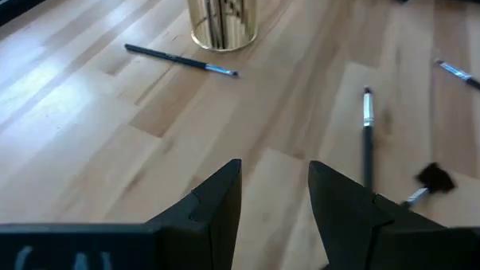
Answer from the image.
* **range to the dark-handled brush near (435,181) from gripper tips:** 172mm
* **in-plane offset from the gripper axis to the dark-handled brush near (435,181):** right: 137mm, down: 57mm
